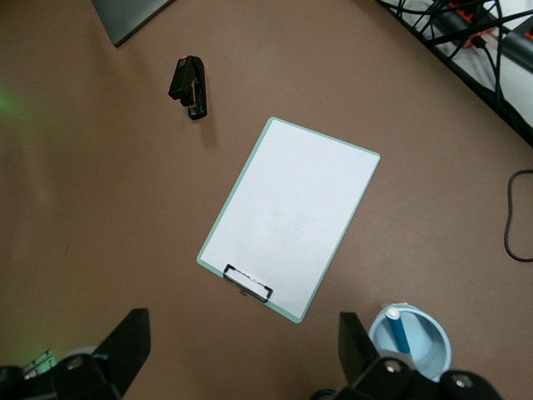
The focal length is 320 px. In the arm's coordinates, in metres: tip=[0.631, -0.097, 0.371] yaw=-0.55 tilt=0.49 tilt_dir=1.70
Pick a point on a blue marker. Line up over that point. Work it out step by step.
Blue marker: pixel (398, 329)
Spot straight below the gripper: (335, 296)
Error right in the image: about 0.084 m
Error up in the image: about -0.036 m
Image right, in the arm's axes = (cos(yaw), sin(yaw)) = (cos(-0.55), sin(-0.55)) = (0.853, -0.523)
Image up, in the arm's axes = (-sin(yaw), cos(yaw)) = (0.523, 0.853)
Move = error right * image right + error up * image up = 0.084 * (0.853, -0.523) + (-0.036) * (0.523, 0.853) = (0.053, -0.075) m
New position = tip + move = (0.631, -0.097) + (0.053, -0.075) = (0.684, -0.172) m
Distance to move = sqrt(0.053^2 + (-0.075)^2) = 0.092 m
Lined up before the move (within 0.02 m)? 0.092 >= 0.02, so no
